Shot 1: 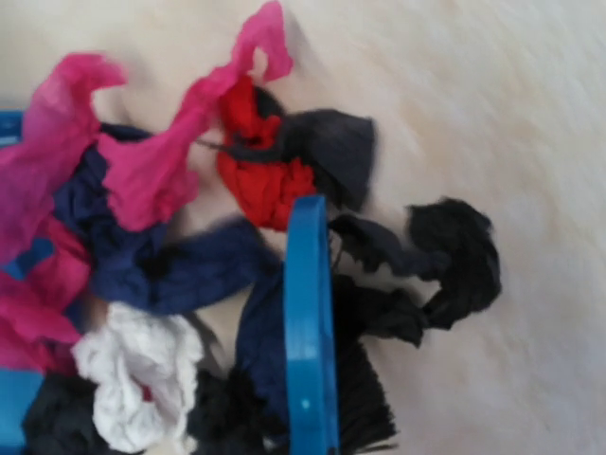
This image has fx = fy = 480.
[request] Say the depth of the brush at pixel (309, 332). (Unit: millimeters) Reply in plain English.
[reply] It's about 104 mm away.
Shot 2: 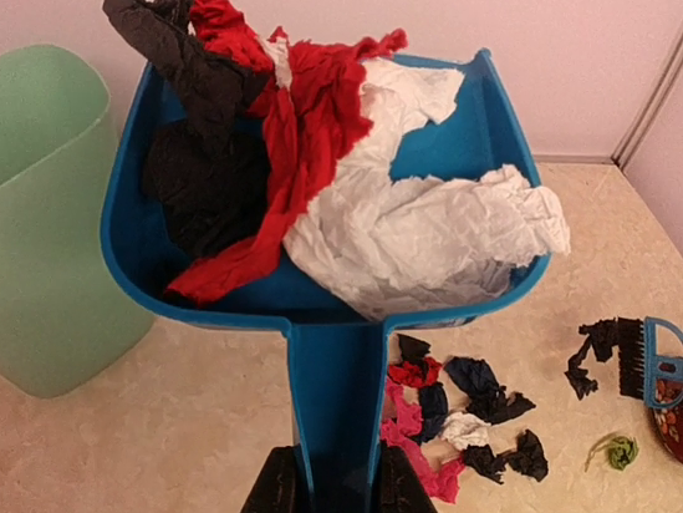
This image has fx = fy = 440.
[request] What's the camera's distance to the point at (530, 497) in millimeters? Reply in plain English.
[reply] Roughly 364 mm from the viewpoint.
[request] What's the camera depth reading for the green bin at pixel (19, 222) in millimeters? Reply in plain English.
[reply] 213 mm or so.
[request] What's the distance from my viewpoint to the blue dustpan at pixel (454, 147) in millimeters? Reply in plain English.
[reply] I'd say 134 mm.
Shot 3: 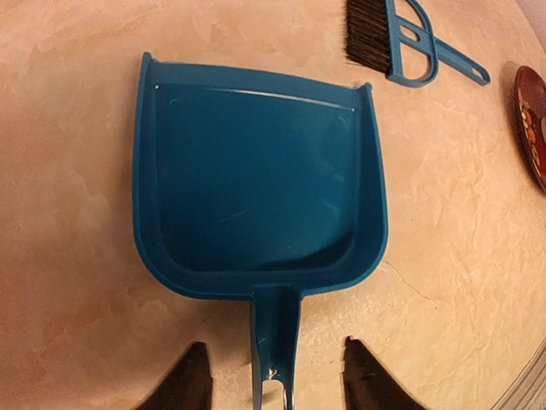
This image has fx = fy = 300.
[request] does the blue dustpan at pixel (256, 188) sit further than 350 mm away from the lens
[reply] no
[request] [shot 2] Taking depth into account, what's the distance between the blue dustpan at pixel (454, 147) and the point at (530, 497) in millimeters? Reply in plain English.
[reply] About 388 mm, straight-line.
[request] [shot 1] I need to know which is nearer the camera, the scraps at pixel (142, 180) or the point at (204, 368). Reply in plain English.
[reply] Looks like the scraps at pixel (142, 180).
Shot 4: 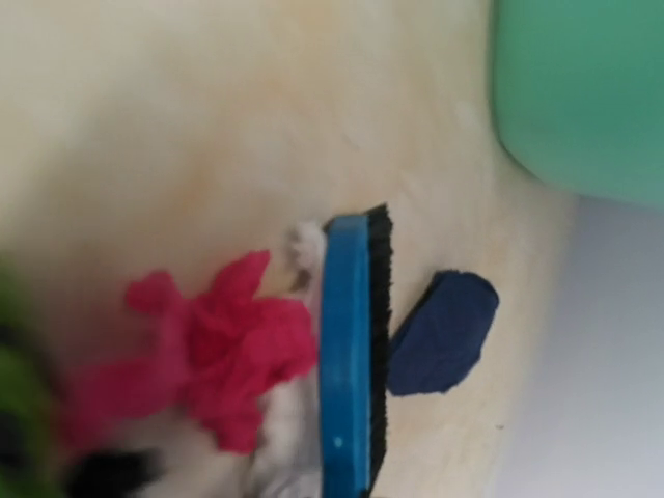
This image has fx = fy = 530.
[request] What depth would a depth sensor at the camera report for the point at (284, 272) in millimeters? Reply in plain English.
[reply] Roughly 132 mm from the viewpoint.
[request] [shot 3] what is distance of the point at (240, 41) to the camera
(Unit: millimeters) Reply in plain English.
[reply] Maybe 154 mm.
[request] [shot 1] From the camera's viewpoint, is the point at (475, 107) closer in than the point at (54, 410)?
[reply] no
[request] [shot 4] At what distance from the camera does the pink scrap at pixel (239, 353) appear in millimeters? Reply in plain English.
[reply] Roughly 109 mm.
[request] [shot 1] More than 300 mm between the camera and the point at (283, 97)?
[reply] no
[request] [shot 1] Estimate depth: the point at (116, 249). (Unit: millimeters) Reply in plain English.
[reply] 155 mm from the camera.
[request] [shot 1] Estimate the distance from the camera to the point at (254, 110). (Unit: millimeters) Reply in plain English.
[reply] I'd say 180 mm.
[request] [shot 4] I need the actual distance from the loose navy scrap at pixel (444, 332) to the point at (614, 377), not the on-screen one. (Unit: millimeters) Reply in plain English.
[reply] I'd say 263 mm.
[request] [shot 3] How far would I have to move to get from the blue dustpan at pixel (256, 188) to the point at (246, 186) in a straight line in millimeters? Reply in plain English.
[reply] Looks like 5 mm.
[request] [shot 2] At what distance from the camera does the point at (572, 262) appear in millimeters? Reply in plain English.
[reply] It's roughly 577 mm from the lens.
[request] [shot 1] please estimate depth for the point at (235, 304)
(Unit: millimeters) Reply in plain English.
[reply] Approximately 175 mm.
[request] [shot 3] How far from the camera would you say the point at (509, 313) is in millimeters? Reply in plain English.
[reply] It's 198 mm away.
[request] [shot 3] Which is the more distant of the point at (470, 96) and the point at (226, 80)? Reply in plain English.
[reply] Farther: the point at (470, 96)
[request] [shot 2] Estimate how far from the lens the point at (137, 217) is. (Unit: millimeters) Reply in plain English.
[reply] Maybe 108 mm.
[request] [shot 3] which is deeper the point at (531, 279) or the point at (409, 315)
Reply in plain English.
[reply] The point at (531, 279) is deeper.
